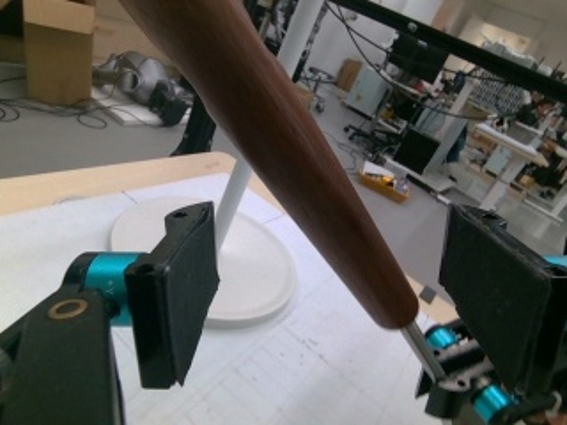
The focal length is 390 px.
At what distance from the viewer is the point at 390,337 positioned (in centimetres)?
44.3

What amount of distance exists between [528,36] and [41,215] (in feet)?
18.340

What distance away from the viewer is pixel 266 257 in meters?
0.462

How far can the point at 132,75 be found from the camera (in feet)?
7.473

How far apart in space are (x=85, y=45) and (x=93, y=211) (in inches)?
73.02

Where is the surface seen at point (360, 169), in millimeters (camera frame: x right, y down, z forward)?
(616, -346, 3055)

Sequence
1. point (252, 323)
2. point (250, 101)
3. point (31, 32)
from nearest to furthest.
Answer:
1. point (250, 101)
2. point (252, 323)
3. point (31, 32)

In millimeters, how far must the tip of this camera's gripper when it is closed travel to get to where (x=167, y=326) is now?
55

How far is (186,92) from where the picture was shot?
8.423ft

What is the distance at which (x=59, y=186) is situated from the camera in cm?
46.1

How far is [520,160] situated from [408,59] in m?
1.332

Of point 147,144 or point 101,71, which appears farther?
point 101,71

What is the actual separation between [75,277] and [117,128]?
2215 millimetres

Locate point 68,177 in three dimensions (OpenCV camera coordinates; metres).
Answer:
(-0.268, -0.043, 0.484)

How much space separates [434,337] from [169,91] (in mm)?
2412

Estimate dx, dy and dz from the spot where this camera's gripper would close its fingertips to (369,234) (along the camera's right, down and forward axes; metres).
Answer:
(0.014, -0.001, 0.004)

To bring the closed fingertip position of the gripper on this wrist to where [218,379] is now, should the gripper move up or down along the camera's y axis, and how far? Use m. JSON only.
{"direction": "down", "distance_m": 0.129}

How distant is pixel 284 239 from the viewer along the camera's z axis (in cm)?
53.2

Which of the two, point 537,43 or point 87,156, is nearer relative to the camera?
point 87,156

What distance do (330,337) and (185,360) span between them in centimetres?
34.9

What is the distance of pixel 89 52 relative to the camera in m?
1.928

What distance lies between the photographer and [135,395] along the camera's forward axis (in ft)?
0.905

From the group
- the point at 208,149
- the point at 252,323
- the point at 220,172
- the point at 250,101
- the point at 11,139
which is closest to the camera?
the point at 250,101

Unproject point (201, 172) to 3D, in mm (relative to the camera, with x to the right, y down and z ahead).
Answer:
(-135, -65, 636)

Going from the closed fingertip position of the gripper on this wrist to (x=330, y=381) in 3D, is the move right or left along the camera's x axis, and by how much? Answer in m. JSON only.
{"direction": "right", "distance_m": 0.031}

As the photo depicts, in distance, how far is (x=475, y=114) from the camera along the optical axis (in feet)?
11.397

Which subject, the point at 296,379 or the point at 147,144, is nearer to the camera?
the point at 296,379
